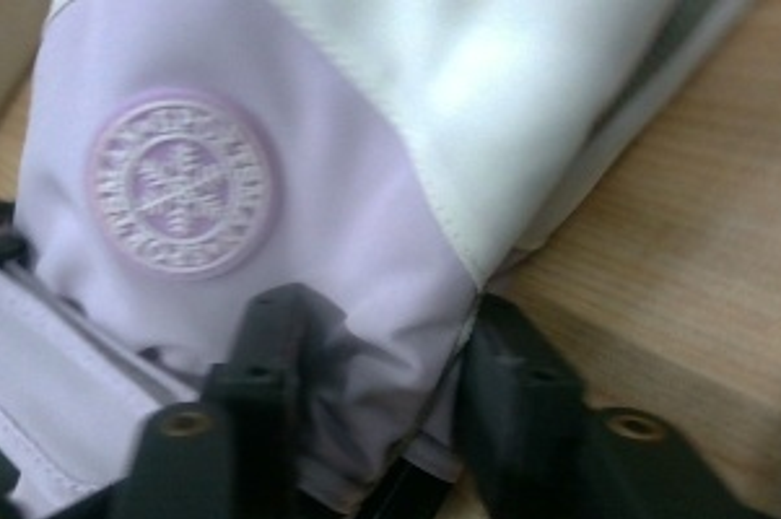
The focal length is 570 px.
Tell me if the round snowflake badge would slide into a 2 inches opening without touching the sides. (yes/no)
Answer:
Yes
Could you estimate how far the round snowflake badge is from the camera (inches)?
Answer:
3.7
